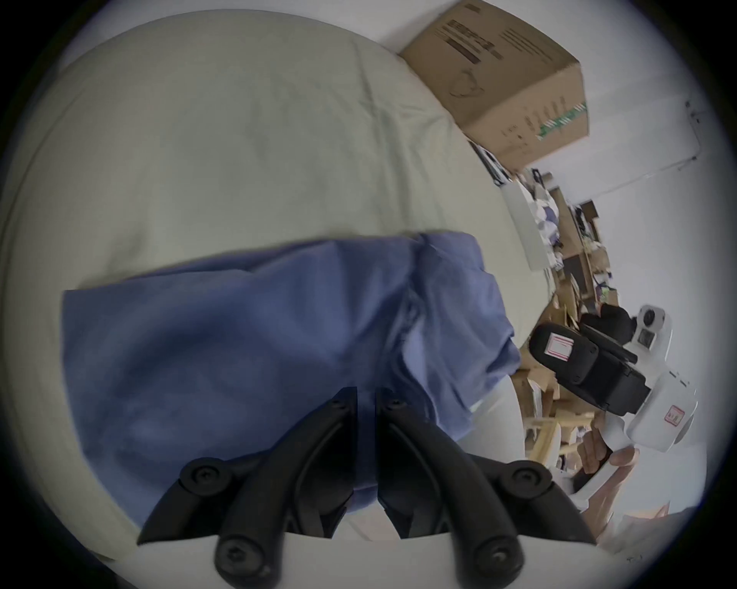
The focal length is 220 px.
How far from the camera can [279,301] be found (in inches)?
4.47

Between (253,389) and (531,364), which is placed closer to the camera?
(253,389)

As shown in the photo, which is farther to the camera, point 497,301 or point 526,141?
point 526,141

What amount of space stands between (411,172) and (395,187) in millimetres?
52

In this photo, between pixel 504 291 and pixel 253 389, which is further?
pixel 504 291

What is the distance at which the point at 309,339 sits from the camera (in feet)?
0.40

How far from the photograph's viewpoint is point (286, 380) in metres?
0.11

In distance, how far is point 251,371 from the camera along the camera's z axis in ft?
0.33

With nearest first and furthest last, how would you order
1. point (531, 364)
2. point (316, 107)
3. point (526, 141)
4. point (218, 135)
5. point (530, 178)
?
point (218, 135)
point (316, 107)
point (526, 141)
point (530, 178)
point (531, 364)

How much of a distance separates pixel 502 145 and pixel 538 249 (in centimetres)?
44.0

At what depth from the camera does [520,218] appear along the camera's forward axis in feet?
1.65

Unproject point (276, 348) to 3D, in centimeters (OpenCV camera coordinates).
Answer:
(-5.0, 2.9, 11.0)

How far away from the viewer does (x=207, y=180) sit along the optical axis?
4.45 inches

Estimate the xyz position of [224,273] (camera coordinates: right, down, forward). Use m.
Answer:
(-0.078, -0.012, 0.101)

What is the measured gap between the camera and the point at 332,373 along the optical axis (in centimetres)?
12.3

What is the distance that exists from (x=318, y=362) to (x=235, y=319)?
0.05 meters

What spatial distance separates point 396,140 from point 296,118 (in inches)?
5.55

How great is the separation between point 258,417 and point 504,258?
45.4 centimetres

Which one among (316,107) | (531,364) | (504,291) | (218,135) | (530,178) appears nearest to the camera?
(218,135)

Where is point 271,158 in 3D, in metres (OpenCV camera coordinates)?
(-0.080, -0.112, 0.144)

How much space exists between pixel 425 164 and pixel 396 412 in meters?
0.32

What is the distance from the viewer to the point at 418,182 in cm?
24.6

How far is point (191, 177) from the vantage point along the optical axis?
0.348ft
